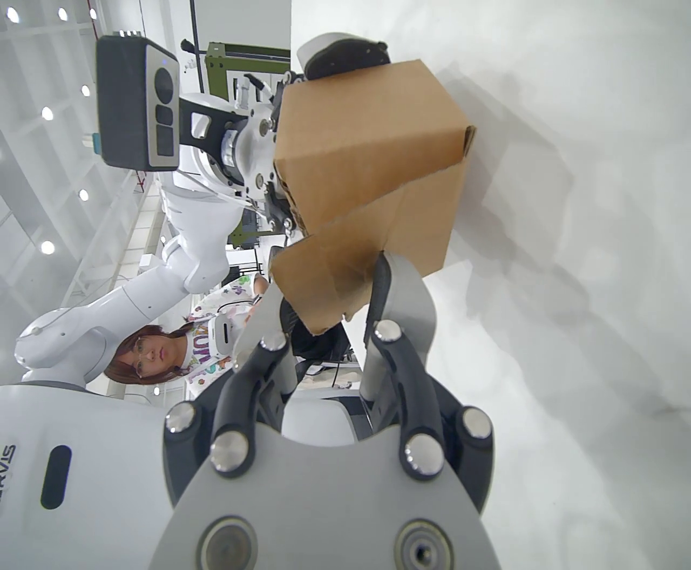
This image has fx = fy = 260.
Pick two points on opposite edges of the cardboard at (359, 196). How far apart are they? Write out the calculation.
Physical span ~ 7.9 cm
Edge pixels: (287, 194), (458, 200)
Span in the image = sqrt((458 - 287)**2 + (200 - 194)**2) = 171 px
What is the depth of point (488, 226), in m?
0.146
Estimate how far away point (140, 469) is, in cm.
31.4
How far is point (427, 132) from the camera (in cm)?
10.4
